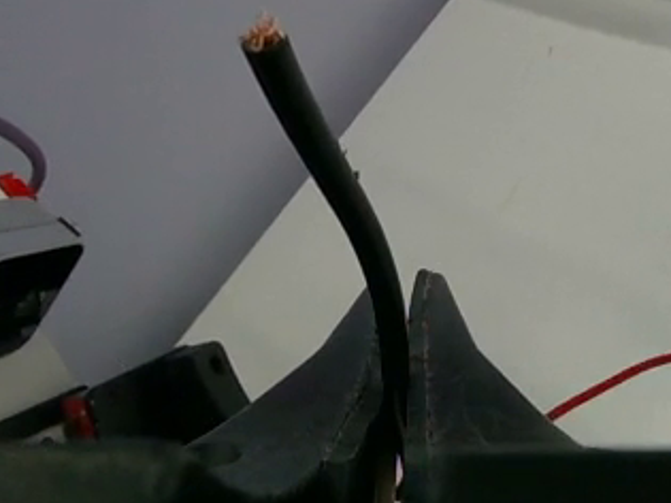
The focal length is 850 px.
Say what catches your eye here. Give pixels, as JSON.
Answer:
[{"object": "black cable", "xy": [333, 171]}]

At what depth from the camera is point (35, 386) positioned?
25.8 cm

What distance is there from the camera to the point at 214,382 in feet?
0.974

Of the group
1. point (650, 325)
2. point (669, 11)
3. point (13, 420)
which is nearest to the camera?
point (13, 420)

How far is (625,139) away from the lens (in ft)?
1.788

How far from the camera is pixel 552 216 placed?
556mm

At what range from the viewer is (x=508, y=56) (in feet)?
2.164

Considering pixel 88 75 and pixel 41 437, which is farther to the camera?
pixel 88 75

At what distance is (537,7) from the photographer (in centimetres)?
66.4

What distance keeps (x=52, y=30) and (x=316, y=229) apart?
0.253 metres

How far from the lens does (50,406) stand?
25.9cm

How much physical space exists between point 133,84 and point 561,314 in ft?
1.282

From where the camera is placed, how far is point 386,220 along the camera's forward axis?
2.163 feet

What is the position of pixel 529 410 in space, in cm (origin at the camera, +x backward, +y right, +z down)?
(-8.7, 2.0, 1.6)

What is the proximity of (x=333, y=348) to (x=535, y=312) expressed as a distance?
439mm

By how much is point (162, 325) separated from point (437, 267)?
30.6 cm

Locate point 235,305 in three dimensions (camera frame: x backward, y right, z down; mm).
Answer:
(-732, -82, 45)
